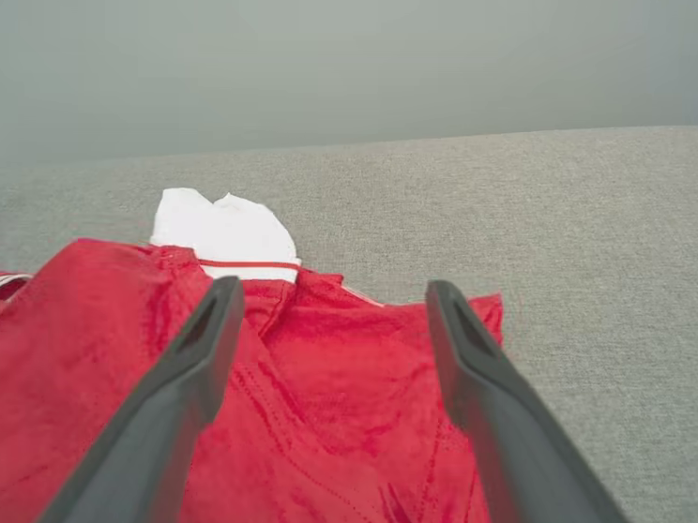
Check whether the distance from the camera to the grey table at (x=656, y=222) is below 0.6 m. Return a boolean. True
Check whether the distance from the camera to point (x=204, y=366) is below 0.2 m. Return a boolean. True
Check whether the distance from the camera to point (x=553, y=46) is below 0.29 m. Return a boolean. False
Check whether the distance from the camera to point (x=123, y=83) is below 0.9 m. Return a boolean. True
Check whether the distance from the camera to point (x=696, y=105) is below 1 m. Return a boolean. True
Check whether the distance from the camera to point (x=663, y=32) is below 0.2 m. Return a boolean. False
